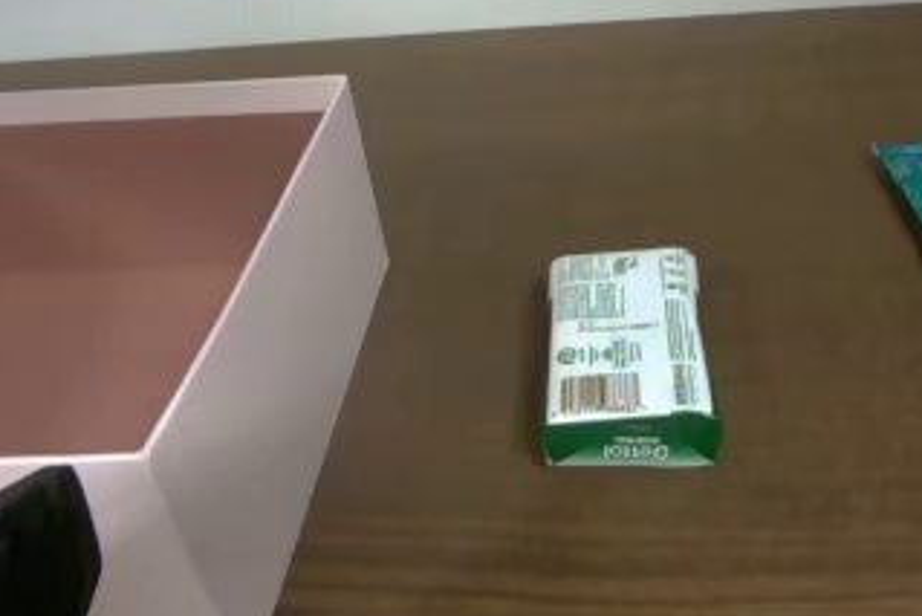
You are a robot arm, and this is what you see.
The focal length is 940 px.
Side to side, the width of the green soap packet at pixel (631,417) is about 5.1 centimeters.
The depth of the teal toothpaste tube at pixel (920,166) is 41.4 centimeters.
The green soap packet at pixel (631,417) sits 29.0 centimeters from the camera.
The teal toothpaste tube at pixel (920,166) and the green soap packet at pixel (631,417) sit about 20.2 centimeters from each other.
